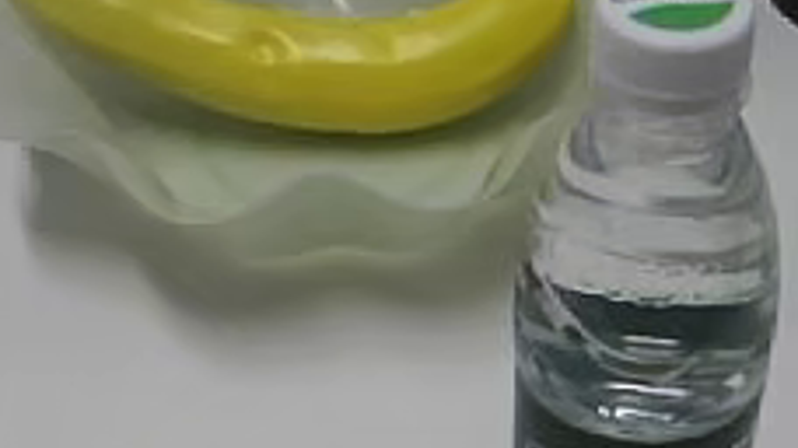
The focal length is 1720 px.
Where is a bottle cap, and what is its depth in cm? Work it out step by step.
Location: (670, 12)
Edges: (593, 31), (750, 31)
Apparent span = 750 - 593 = 157 px
True span ≈ 2.9 cm
Distance = focal length · true span / apparent span = 1720 · 2.9 / 157 = 31.8 cm
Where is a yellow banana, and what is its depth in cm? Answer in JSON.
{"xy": [274, 64], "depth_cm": 53.3}
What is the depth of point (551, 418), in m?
0.381
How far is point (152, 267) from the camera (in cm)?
51.8
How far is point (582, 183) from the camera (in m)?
0.345
